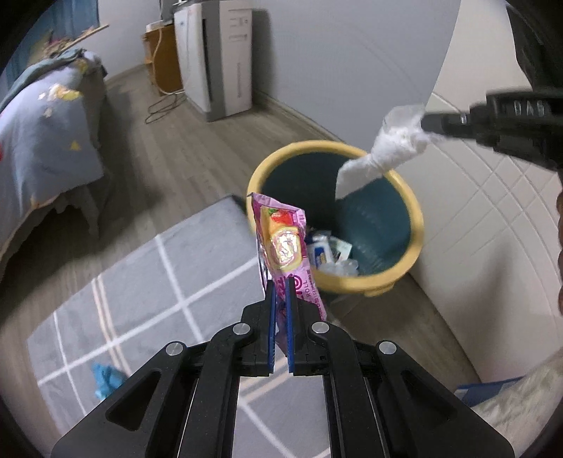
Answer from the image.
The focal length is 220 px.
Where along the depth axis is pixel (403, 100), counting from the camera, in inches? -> 16.4 inches or so.
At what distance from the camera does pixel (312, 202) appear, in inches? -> The camera is 17.7 inches from pixel (312, 202).
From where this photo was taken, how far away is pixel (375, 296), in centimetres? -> Looks like 47.8 centimetres.
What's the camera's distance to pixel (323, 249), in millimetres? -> Pixel (323, 249) sits about 423 millimetres away.
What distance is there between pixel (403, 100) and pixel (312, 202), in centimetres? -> Best guess: 37.6 centimetres.
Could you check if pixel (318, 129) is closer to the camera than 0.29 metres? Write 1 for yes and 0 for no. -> 0
